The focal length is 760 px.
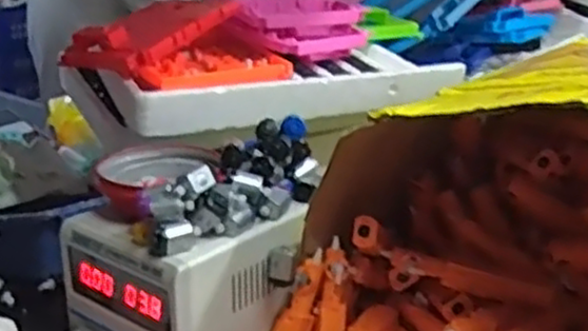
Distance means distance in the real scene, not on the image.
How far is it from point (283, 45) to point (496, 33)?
42.9cm

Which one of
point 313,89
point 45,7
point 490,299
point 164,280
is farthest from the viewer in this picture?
point 45,7

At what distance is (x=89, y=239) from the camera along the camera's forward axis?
53.1 centimetres

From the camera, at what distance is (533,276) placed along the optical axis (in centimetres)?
56.7

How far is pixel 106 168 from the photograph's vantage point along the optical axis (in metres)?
0.569

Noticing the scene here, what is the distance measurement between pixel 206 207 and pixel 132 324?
103 millimetres

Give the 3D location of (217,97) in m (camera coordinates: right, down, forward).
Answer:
(-0.067, -0.060, 0.666)

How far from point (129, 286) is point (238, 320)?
0.264 feet

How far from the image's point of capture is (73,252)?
0.547m

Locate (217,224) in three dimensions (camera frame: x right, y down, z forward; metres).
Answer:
(-0.051, 0.039, 0.511)

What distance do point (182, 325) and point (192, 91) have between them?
0.235m

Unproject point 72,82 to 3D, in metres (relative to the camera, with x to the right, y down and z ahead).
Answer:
(-0.234, -0.087, 0.800)

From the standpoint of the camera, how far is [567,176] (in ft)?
2.027

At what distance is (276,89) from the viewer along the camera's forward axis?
0.690 meters

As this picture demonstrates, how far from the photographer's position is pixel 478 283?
561 millimetres

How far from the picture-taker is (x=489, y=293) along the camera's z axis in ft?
1.836

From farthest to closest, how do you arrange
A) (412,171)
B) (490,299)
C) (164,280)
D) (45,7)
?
1. (45,7)
2. (412,171)
3. (490,299)
4. (164,280)

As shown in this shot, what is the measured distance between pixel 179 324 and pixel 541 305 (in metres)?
0.260

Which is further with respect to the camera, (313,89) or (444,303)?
(313,89)

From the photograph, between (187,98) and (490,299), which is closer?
(490,299)

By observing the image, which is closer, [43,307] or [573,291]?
[573,291]

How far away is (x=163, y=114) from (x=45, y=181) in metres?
0.188

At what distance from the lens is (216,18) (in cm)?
73.3
